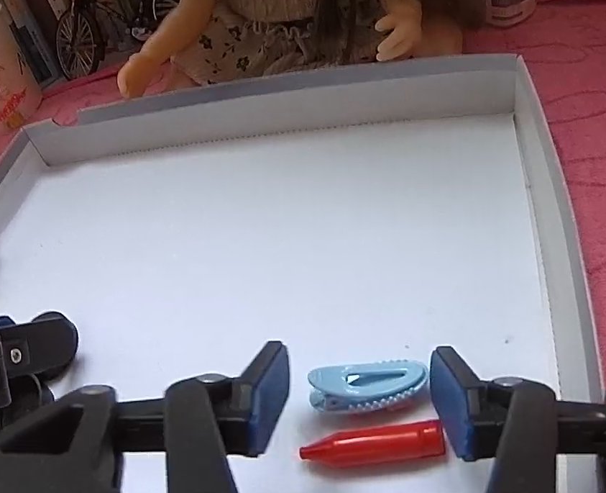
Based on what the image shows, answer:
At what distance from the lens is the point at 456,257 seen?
206 millimetres

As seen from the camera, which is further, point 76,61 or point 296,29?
point 76,61

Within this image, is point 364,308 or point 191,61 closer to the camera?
point 364,308

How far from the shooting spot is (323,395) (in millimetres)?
171

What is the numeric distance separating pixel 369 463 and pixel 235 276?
4.01 inches

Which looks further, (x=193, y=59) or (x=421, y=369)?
(x=193, y=59)

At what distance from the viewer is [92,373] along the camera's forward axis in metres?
0.216

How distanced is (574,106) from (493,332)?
0.142m

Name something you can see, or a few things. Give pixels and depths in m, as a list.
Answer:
- blue hair clip [368, 385]: 0.171 m

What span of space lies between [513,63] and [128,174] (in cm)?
21.6

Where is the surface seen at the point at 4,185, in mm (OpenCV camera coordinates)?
(-187, -36, 296)

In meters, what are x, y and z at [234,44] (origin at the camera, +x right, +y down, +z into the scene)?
(-0.047, -0.132, 0.336)

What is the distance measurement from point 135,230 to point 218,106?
0.078 m

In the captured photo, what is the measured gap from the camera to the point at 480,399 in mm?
95

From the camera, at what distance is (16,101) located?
0.390 m

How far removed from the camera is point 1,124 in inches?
15.53

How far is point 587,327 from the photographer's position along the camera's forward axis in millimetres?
138

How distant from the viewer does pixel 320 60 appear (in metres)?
0.303
